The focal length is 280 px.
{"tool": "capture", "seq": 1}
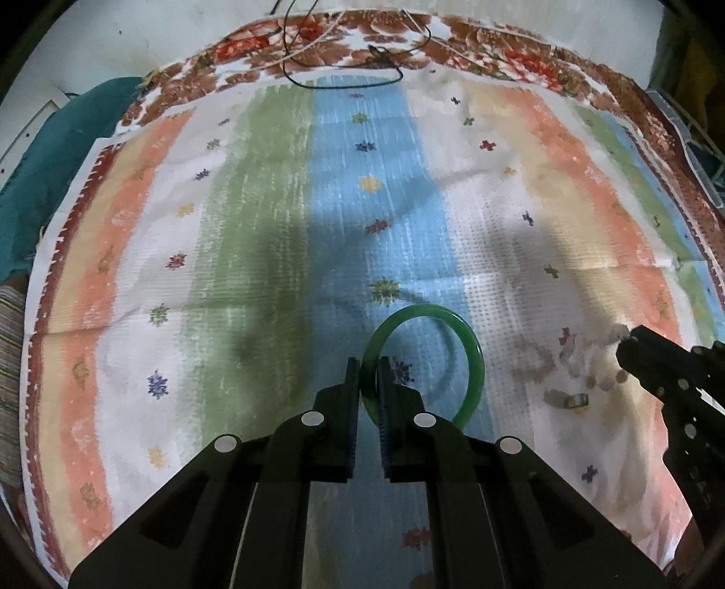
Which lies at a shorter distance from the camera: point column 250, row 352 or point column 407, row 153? point column 250, row 352
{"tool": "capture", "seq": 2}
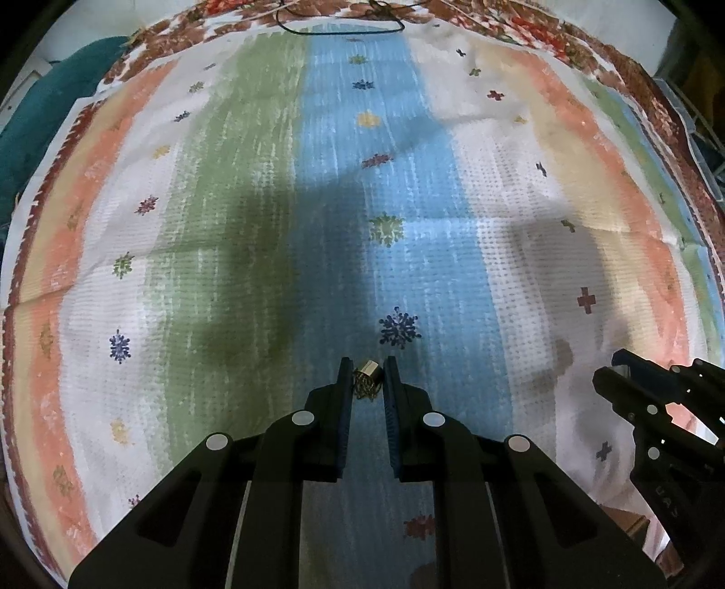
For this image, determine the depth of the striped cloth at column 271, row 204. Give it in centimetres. 16.8
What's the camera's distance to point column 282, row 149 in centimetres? 18.2
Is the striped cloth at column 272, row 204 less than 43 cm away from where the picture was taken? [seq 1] yes
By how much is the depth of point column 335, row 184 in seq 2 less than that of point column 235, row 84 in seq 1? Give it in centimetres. 18.9
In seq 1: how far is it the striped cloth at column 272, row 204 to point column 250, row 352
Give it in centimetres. 13.7
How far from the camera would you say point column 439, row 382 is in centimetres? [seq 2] 14.3
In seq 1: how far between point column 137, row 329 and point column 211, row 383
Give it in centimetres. 9.9
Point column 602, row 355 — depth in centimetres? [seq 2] 14.6
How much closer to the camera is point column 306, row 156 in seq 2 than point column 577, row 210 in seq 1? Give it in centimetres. 5.5
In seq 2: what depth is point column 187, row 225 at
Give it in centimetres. 16.0
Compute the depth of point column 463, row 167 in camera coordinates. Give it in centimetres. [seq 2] 18.0
